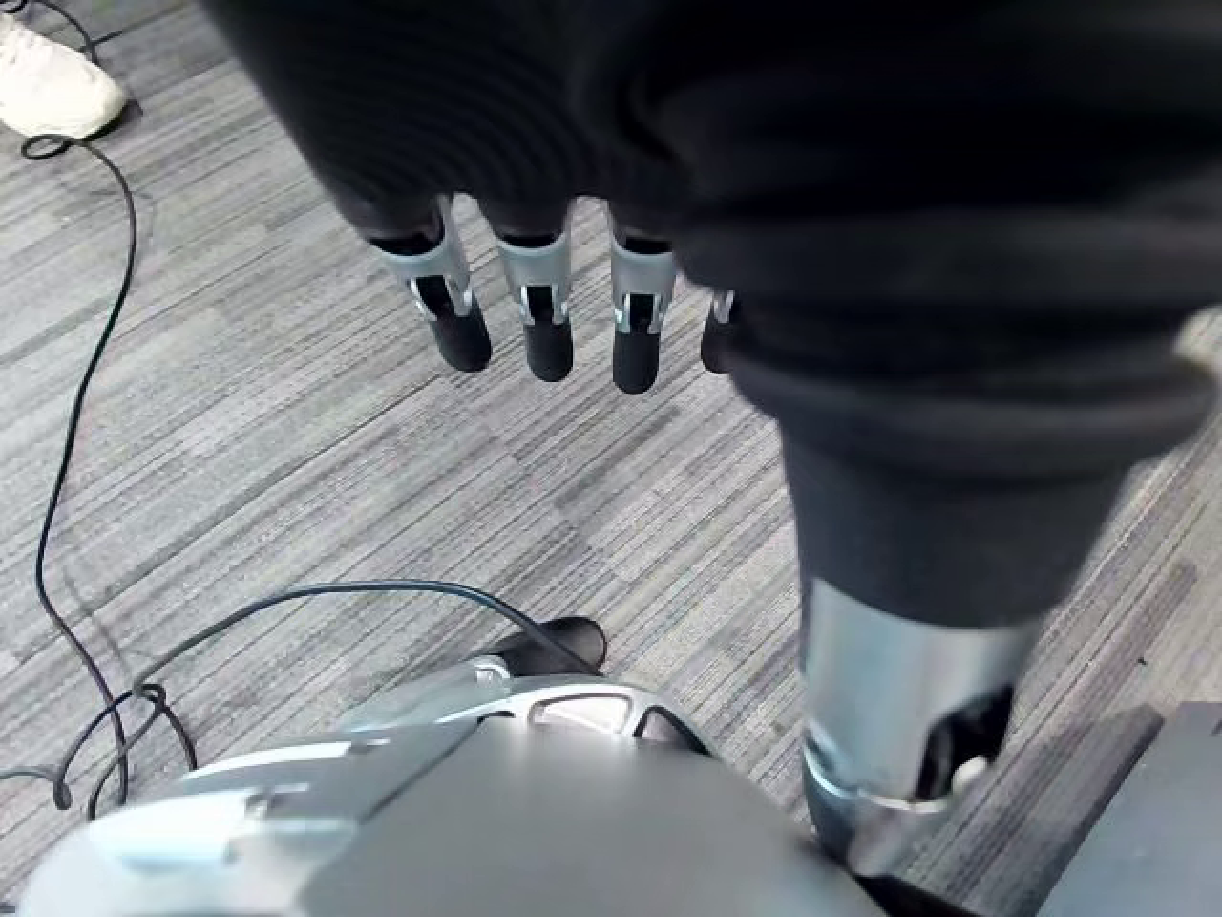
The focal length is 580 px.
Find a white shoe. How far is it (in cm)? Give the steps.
Location: (52, 94)
Endpoints: (22, 132), (68, 48)
Size in the image = sqrt((68 - 22)**2 + (132 - 48)**2) = 96 px
Physical size ~ 11.3 cm
Depth = focal length * physical size / size in the image = 580 * 11.3 / 96 = 68.3 cm
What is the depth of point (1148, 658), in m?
0.593
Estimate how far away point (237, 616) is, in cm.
52.2
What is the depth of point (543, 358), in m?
0.201
